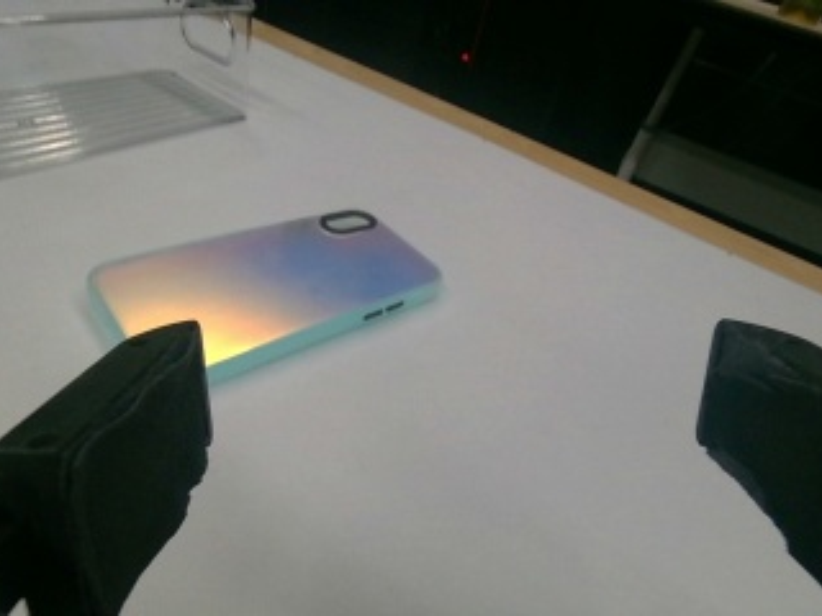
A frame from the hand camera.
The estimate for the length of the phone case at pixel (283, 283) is 14.7 cm.
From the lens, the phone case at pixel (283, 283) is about 25.0 cm away.
